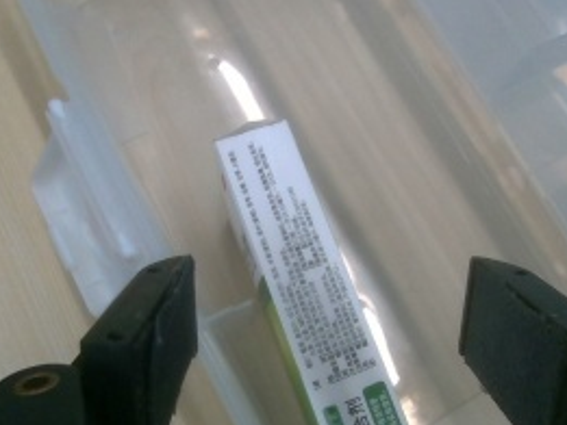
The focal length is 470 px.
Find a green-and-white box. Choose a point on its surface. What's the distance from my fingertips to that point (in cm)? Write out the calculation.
Where the fingertips would meet: pixel (323, 283), depth ≈ 11.2 cm
Green-and-white box: pixel (316, 311), depth ≈ 15.4 cm
Forward = object depth - fingertip depth = 15.4 - 11.2 = 4.2 cm
Right of the fingertips ≈ 0.1 cm
Down from the fingertips ≈ 1.2 cm
Distance = sqrt(forward^2 + right^2 + down^2) = sqrt(4.2^2 + 0.1^2 + 1.2^2) = 4.4 cm
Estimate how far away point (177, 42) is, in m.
0.277
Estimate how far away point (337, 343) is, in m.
0.152
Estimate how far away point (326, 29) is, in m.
0.286
